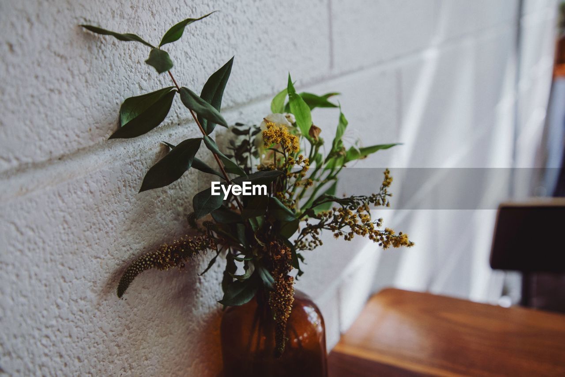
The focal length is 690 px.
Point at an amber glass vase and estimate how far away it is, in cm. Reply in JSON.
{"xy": [261, 345], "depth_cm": 70.4}
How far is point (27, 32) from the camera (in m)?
0.55
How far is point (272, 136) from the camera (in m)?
0.61
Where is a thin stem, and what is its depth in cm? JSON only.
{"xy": [204, 134], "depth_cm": 63.0}
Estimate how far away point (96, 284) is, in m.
0.62
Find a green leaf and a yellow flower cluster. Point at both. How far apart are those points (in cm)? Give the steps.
Green leaf: at (215, 93), depth ≈ 63.0 cm
Yellow flower cluster: at (280, 292), depth ≈ 63.9 cm
Offset across the image ≈ 19.3 cm
Depth offset = 63.9 - 63.0 = 0.9 cm
Total distance = sqrt(offset across the image^2 + depth offset^2) = sqrt(19.3^2 + 0.9^2) = 19.3 cm
